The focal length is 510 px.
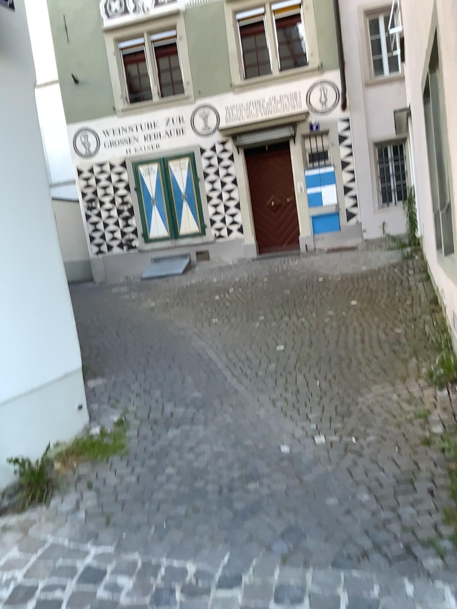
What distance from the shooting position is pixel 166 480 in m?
2.42

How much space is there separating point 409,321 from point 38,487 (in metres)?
3.14

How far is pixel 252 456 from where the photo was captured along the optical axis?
103 inches

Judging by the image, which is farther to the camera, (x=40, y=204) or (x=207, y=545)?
(x=40, y=204)

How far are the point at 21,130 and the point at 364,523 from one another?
257 cm

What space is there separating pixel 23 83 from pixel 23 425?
6.18ft

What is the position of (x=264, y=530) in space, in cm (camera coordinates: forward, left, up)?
(202, -15, -93)

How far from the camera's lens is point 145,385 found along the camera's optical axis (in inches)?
151

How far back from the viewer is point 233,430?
2951 mm

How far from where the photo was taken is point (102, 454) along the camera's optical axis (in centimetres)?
272

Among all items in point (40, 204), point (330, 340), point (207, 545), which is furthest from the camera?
point (330, 340)

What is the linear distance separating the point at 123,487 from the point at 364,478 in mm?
1106

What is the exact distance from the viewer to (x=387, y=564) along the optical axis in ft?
5.65

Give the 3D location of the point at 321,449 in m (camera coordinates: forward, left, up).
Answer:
(2.58, -0.48, -0.77)

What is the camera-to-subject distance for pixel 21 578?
1828 mm

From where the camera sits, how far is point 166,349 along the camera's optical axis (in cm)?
460

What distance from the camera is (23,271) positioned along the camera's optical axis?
2.69m

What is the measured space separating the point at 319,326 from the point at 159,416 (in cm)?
215

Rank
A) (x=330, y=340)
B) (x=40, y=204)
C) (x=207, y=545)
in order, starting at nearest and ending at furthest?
(x=207, y=545), (x=40, y=204), (x=330, y=340)

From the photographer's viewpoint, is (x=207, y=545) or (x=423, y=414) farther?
(x=423, y=414)

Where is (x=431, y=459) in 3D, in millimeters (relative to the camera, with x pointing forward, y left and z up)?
(2354, -944, -749)

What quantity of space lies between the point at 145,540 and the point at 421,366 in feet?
8.36

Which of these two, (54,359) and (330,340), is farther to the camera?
(330,340)
